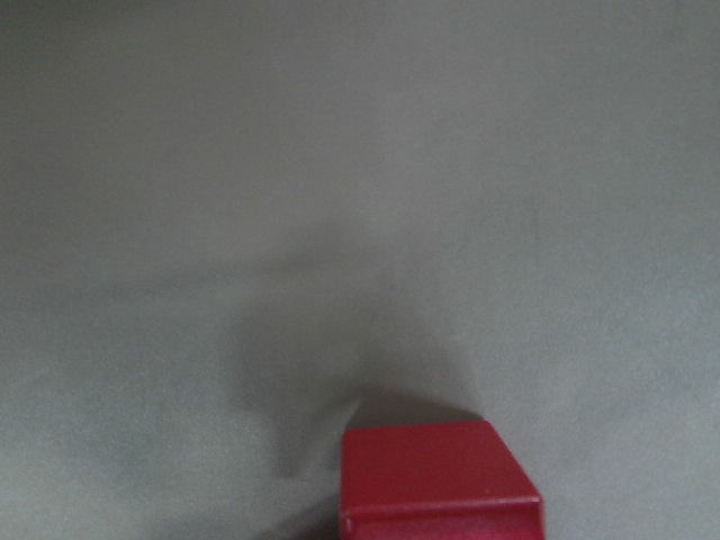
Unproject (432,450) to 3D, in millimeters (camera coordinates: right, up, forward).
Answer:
(21, -53, 155)

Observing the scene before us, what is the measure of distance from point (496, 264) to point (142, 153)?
11.8 cm

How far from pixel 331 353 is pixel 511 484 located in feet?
0.224

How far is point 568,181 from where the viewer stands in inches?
6.66

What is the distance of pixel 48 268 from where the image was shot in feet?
0.546

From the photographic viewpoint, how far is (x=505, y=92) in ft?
0.542

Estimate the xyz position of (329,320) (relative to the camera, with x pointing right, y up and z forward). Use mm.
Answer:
(-10, -15, 171)

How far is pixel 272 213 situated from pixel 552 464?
0.417 feet

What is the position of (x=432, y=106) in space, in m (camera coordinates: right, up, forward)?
(0.023, 0.053, 0.165)

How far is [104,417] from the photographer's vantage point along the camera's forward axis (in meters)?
0.172

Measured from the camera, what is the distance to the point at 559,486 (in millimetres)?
180

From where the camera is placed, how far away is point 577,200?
170 millimetres

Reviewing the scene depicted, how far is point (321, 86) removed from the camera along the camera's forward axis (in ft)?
0.536

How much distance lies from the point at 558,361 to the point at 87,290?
0.156 m

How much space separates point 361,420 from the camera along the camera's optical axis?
0.175 meters

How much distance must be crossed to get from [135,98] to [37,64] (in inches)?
1.22

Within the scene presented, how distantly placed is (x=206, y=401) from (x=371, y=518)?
0.244 ft

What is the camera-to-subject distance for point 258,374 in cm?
17.3
